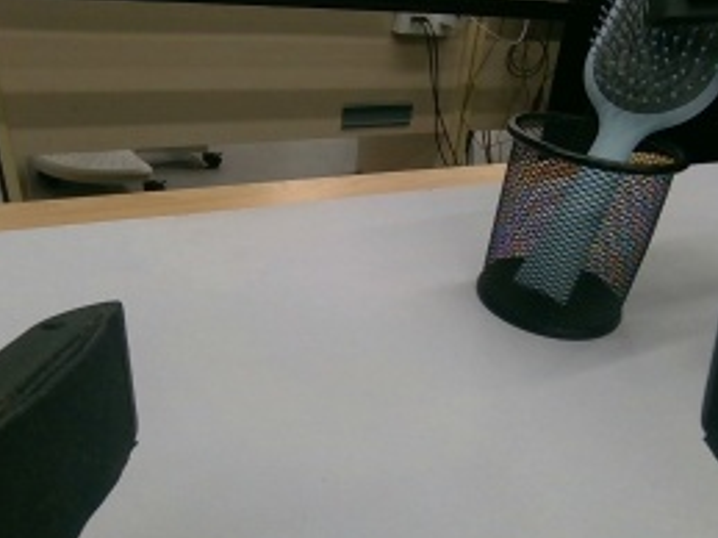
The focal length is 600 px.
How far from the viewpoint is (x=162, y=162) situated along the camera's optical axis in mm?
2081

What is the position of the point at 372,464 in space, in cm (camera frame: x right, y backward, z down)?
(0.5, -22.2, 7.3)

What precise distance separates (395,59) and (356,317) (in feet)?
4.401

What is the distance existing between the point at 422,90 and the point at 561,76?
35.3 cm

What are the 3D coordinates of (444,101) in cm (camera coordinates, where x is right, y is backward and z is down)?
(23.2, -163.6, -45.3)

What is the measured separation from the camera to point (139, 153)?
2.018 m

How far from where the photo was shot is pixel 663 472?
9.22 inches

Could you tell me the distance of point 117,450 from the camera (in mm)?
86

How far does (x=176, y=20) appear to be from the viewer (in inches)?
50.56

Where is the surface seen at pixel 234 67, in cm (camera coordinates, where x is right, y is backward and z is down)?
(-28.8, -139.0, -46.3)

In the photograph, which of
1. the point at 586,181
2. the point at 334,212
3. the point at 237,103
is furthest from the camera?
the point at 237,103

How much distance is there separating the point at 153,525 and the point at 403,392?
11.6 centimetres

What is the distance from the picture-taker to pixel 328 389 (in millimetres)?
259

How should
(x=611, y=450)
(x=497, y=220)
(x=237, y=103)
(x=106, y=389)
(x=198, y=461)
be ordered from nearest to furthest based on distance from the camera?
1. (x=106, y=389)
2. (x=198, y=461)
3. (x=611, y=450)
4. (x=497, y=220)
5. (x=237, y=103)

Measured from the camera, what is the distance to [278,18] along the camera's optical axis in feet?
4.498

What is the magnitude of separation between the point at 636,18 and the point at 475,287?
163mm

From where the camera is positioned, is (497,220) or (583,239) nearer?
(583,239)

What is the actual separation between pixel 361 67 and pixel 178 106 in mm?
460

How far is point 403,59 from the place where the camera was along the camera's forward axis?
60.53 inches

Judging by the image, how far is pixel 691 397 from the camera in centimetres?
27.9

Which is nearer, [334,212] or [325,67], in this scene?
[334,212]

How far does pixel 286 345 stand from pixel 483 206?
0.241 meters
